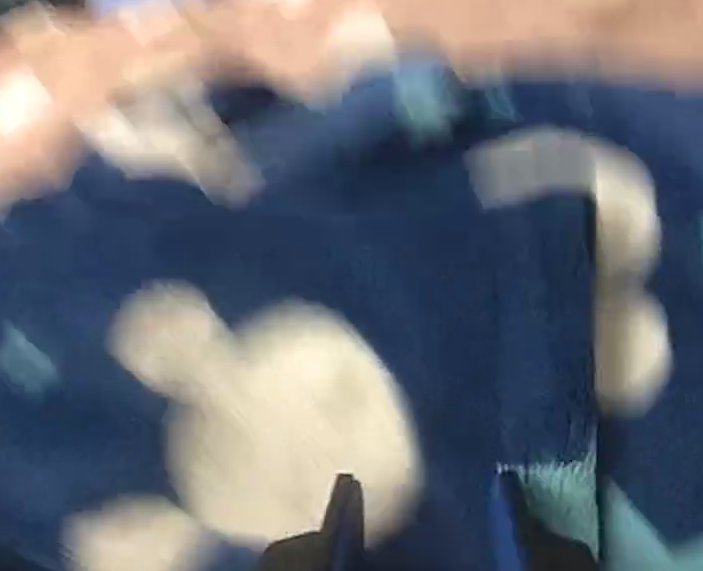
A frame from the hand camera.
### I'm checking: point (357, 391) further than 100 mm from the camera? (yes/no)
yes

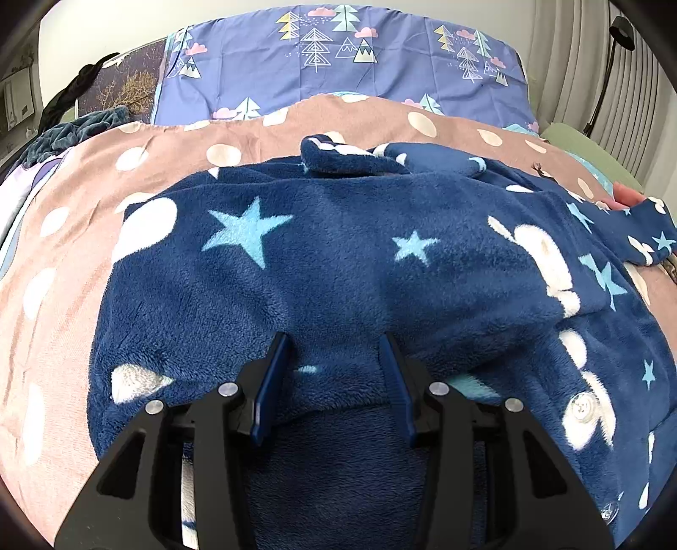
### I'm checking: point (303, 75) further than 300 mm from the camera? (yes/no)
yes

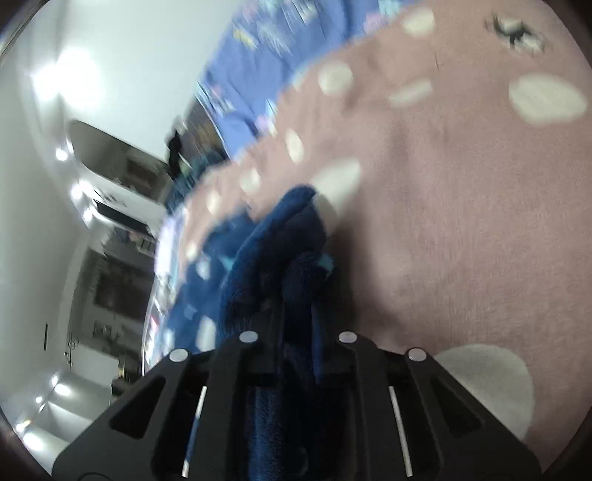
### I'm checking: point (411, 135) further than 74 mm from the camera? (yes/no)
yes

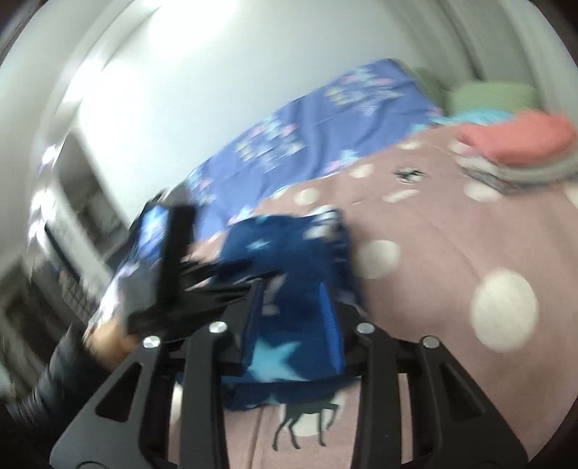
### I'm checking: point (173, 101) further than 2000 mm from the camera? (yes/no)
no

